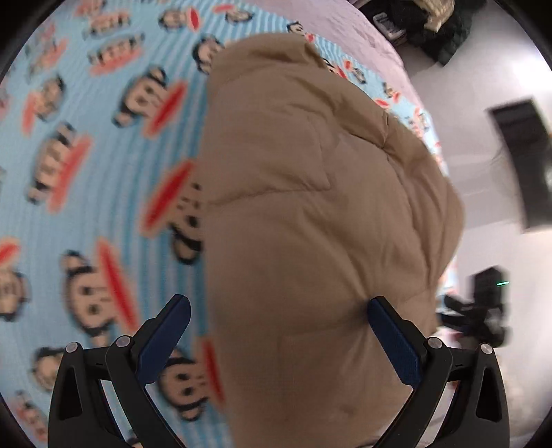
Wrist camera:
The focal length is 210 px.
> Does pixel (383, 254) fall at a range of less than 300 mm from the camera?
yes
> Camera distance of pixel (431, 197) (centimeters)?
Roughly 14.1 cm.
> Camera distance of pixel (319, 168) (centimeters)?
That's 11.0 cm.
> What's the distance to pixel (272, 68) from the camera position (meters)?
It's about 0.120 m away.
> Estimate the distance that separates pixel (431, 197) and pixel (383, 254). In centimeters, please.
Roughly 8.1 cm in a straight line.
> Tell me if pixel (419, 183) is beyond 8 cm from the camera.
yes
